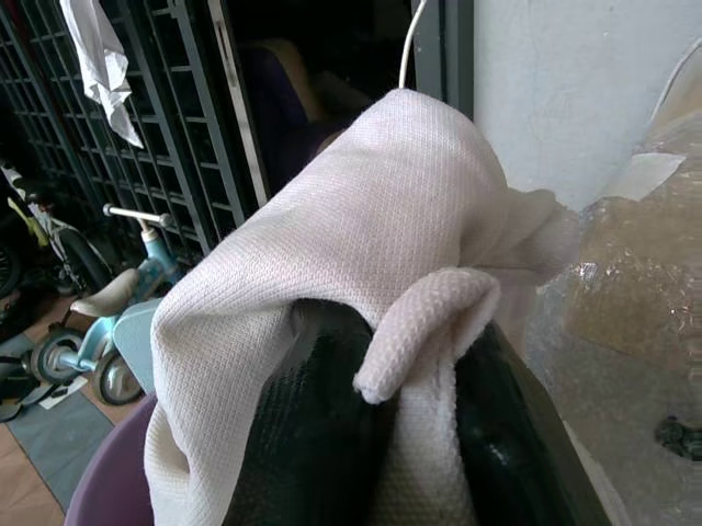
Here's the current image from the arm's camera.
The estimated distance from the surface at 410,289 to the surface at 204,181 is 1431mm.
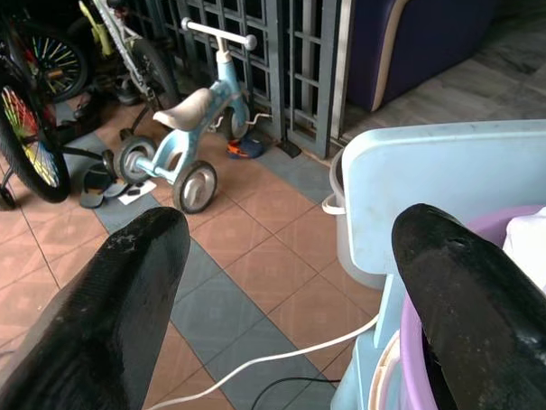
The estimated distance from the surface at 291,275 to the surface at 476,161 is 703mm.
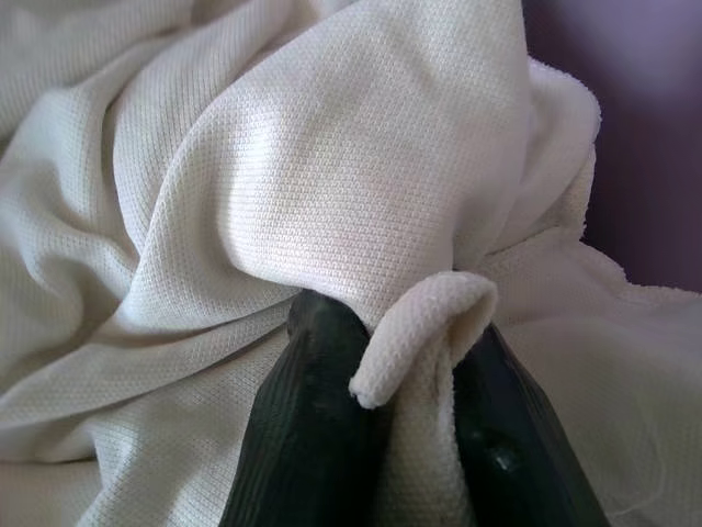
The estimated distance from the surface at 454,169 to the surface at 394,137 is 11mm.
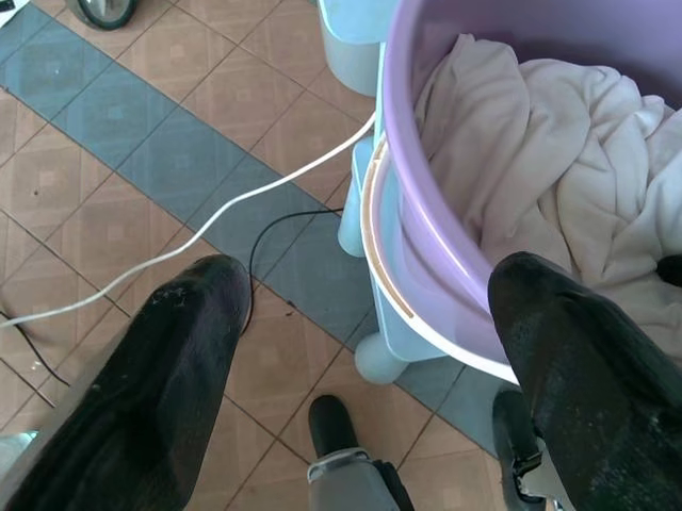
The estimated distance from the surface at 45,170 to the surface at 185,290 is 982mm.
